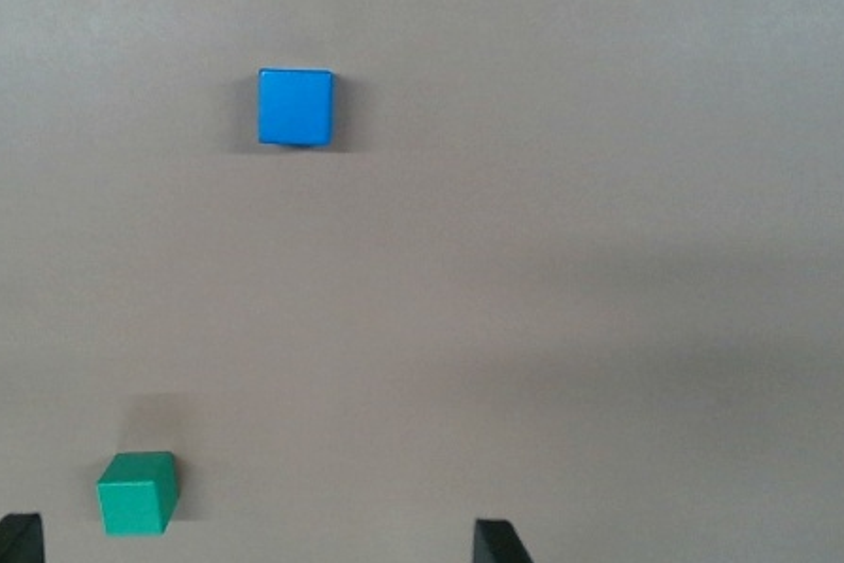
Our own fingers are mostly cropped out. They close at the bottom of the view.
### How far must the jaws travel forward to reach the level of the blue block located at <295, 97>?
Estimated 14 inches.

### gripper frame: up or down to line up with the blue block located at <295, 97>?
Go up.

